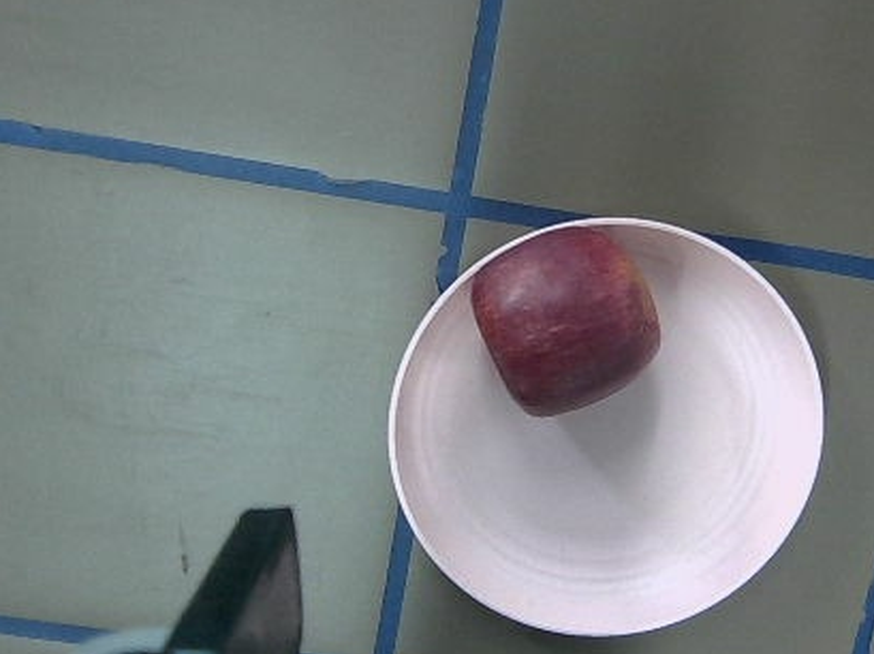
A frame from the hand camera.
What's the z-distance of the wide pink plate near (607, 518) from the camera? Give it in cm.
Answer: 48.3 cm.
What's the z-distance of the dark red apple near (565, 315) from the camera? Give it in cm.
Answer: 38.8 cm.
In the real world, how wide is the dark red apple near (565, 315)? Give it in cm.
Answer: 6.8 cm.
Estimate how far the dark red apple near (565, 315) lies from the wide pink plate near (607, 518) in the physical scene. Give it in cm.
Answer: 14.0 cm.
